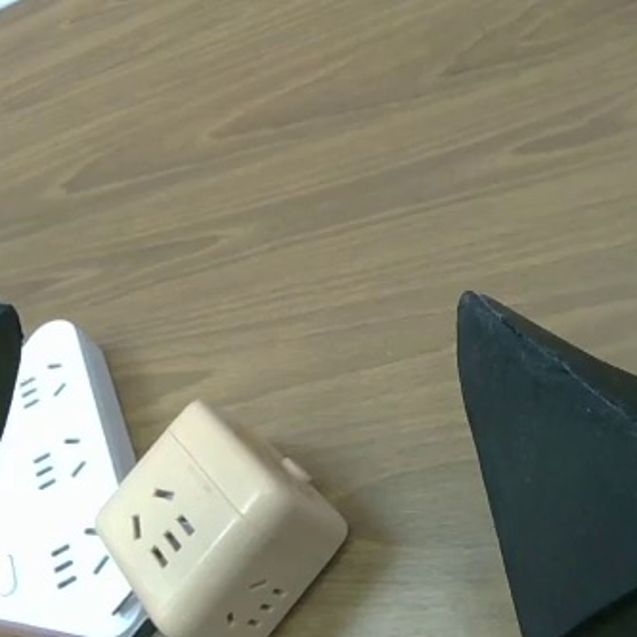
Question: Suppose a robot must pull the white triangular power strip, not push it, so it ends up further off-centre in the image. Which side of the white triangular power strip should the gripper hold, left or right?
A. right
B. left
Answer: B.

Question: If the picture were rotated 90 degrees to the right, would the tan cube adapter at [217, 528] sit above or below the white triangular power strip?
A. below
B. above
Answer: A.

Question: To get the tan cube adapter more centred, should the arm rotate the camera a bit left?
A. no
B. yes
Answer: B.

